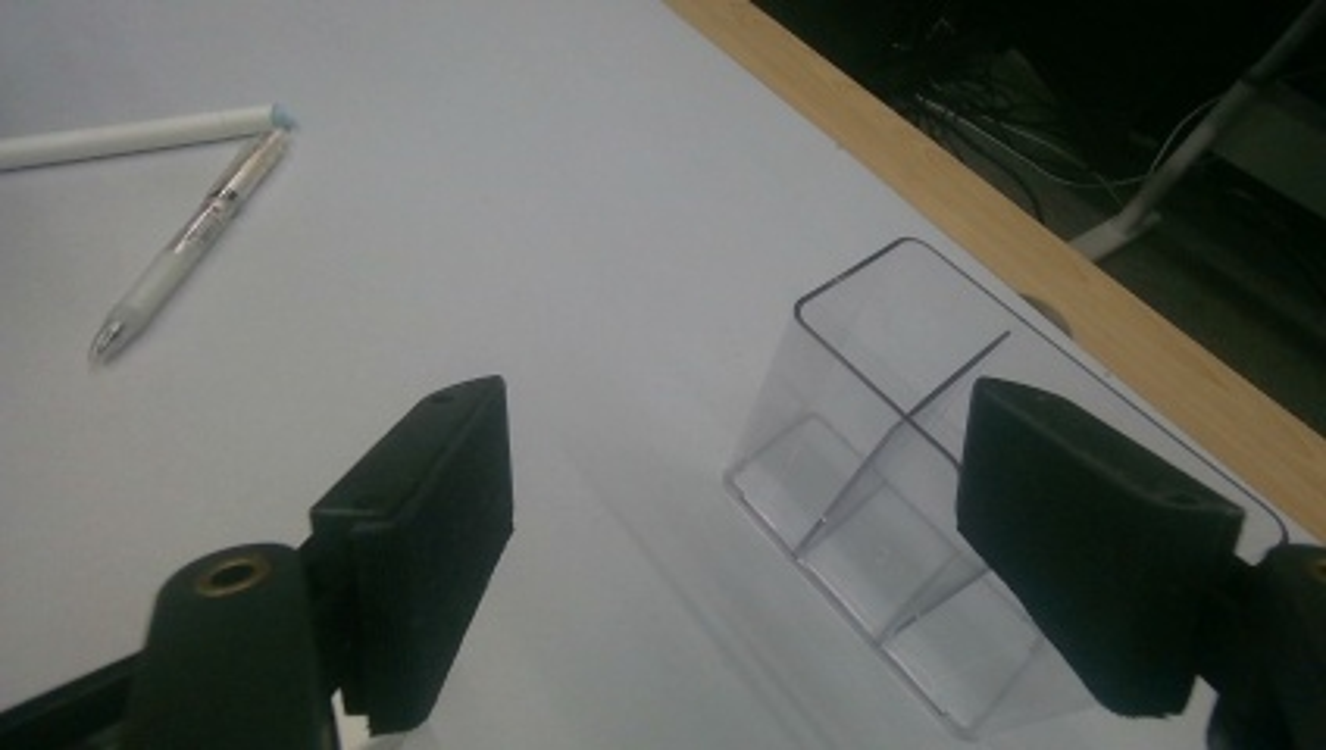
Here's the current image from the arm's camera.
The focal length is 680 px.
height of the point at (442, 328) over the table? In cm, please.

0.0

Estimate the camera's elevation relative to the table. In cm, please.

23.7

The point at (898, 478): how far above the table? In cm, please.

8.0

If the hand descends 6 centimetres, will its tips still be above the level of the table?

Yep

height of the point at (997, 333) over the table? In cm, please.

9.0

